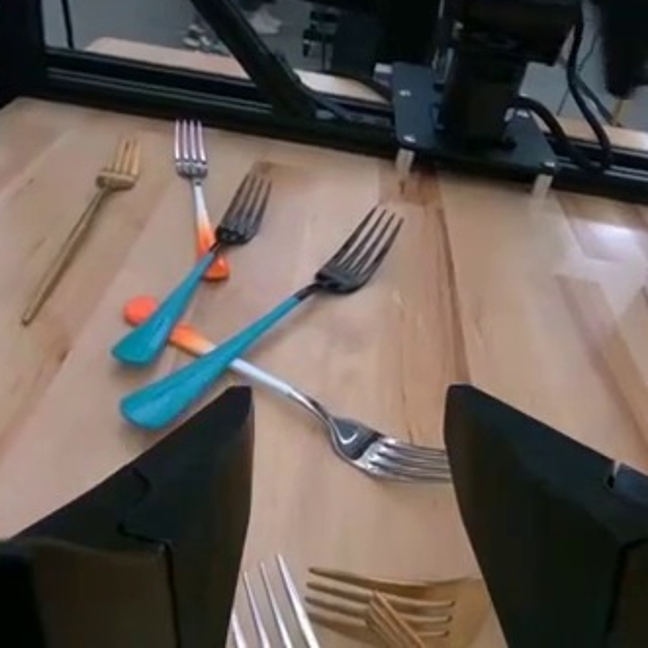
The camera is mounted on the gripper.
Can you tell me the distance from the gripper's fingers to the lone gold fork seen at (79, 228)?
Estimated at 284 mm.
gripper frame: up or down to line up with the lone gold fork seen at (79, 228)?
It's down.
